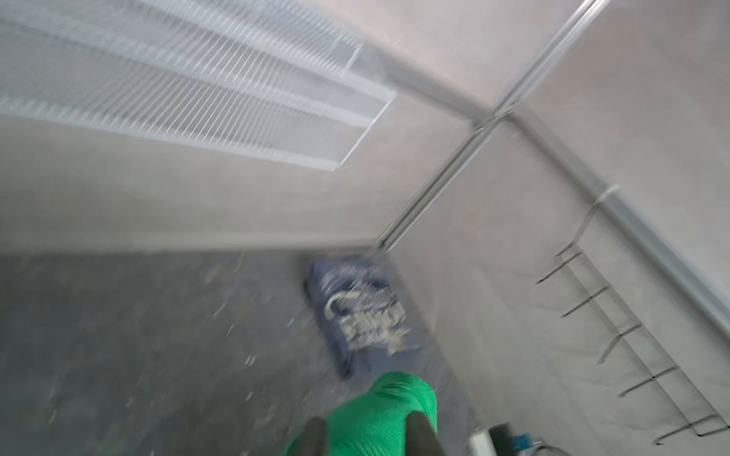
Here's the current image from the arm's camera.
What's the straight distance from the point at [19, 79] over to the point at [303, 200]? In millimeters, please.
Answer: 453 mm
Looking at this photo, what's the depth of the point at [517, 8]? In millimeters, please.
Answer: 614 mm
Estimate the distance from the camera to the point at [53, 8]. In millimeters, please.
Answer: 312 mm
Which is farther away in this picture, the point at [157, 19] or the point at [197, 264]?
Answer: the point at [197, 264]
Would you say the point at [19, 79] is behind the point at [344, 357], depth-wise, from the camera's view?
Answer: no
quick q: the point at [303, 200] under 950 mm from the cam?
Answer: yes
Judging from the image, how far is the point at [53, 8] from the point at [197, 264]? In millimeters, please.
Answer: 410 mm
